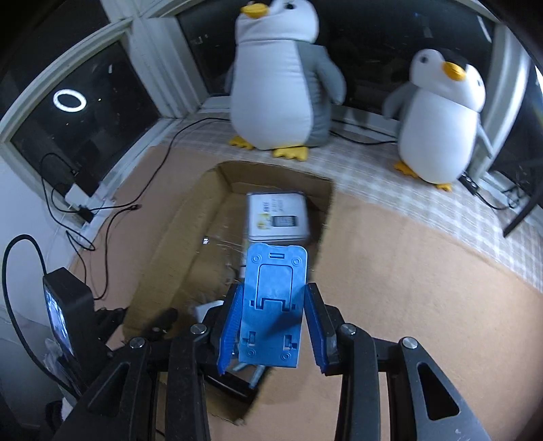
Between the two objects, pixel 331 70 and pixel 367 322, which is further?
pixel 331 70

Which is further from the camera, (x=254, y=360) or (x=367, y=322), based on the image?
(x=367, y=322)

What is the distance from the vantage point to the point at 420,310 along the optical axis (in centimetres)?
18.8

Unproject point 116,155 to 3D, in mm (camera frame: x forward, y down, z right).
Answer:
(420, -219, -425)

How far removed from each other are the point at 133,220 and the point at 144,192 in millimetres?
67

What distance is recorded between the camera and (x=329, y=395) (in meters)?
0.169

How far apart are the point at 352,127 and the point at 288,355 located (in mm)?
390

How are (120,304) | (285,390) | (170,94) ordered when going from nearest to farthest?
(285,390)
(120,304)
(170,94)

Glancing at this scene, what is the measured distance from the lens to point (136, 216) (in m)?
0.345

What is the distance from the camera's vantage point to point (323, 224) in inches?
9.99

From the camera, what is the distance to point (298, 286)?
11.8cm

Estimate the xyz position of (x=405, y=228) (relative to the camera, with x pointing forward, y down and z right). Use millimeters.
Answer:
(237, -10, 174)

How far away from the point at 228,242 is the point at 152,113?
0.504 metres

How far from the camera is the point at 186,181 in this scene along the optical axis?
13.98 inches

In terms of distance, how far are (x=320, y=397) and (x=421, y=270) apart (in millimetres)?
188

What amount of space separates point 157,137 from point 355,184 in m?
0.517

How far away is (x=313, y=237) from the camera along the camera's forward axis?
248 millimetres

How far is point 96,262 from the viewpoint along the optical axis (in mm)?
317

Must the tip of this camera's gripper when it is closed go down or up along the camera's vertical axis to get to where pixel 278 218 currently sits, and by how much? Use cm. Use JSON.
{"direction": "up", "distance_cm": 5.6}

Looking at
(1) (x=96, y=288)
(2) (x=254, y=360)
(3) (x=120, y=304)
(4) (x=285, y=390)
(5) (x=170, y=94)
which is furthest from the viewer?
(5) (x=170, y=94)

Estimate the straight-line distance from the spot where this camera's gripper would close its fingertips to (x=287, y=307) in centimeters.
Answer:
1.6

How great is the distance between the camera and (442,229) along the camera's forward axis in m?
0.225

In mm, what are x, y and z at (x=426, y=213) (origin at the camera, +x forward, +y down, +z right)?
(241, -31, 220)

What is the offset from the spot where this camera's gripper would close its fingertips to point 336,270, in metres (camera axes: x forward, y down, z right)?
(0.103, 0.004, 0.073)

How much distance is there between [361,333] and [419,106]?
0.278 meters

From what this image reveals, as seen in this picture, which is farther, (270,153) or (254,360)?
(270,153)

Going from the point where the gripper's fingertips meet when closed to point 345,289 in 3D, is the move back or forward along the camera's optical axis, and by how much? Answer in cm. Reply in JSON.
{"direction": "forward", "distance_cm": 9.1}
